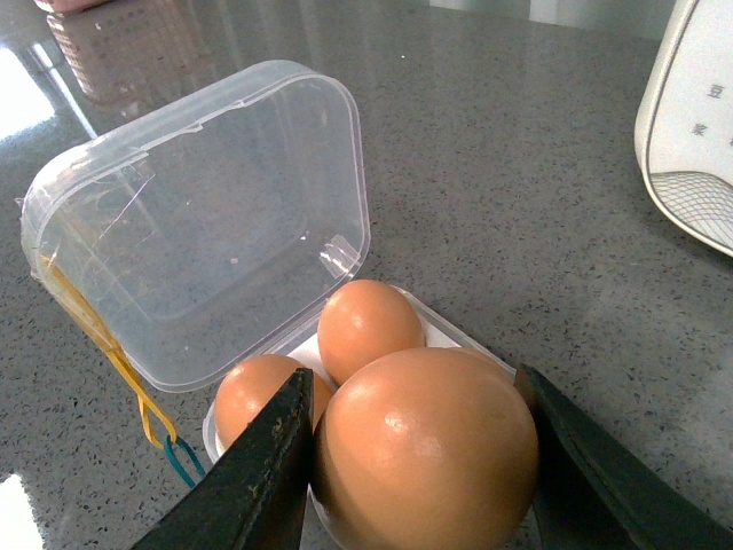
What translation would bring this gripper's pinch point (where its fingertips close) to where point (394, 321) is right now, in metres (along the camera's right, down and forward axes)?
(0.002, -0.007, 0.071)

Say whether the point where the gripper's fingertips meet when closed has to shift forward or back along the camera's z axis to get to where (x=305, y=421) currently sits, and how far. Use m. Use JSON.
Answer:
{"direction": "back", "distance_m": 0.017}

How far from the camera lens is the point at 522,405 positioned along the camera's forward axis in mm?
84

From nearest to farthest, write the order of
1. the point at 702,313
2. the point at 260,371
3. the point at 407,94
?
the point at 260,371 < the point at 702,313 < the point at 407,94

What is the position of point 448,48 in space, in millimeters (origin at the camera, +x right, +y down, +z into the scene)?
(87, -248, 484)

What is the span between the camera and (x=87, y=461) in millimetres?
212

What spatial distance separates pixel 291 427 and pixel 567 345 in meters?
0.169

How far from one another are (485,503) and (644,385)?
0.503ft

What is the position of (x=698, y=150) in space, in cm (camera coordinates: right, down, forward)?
(14.2, -5.6, 19.3)

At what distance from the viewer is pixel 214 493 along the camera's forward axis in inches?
2.50

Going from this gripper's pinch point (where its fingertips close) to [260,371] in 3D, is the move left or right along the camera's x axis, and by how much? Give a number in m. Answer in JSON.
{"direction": "left", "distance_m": 0.045}

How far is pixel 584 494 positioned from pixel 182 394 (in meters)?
0.203

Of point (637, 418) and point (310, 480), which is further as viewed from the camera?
point (637, 418)

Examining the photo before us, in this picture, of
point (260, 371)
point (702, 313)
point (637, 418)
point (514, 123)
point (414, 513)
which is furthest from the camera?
point (514, 123)

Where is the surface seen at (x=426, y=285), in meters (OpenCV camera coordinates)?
(0.033, 0.003, 0.252)

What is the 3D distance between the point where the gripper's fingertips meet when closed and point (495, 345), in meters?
0.129

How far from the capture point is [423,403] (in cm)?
7.8

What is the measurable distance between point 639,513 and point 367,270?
0.701 feet

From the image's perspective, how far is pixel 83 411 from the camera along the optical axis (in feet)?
0.762

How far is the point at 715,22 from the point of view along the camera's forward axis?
6.54 inches

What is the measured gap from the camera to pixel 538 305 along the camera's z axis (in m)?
0.229

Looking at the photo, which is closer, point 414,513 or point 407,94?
point 414,513

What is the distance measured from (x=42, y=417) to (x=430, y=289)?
21.4 cm

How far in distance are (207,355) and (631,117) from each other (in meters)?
0.332

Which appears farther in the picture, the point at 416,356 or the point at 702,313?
the point at 702,313

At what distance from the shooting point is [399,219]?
0.974 feet

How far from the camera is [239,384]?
154 mm
